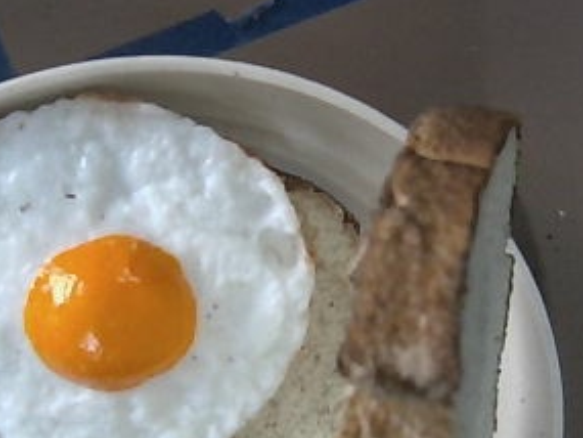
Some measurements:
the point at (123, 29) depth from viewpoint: 22.6 cm.
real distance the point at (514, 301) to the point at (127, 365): 9.5 cm.
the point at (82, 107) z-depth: 20.5 cm.
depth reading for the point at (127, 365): 20.6 cm.
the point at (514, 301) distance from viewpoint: 23.3 cm.
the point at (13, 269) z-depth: 20.5 cm.
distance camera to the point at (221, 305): 21.6 cm.
